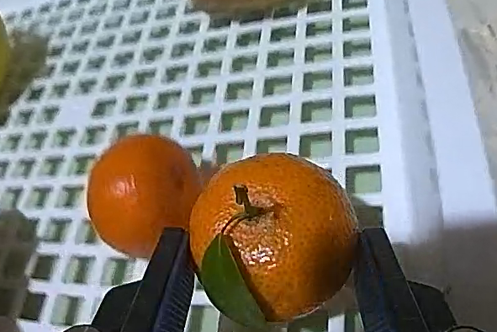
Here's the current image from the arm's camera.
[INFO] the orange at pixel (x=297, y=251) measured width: 3.8 centimetres
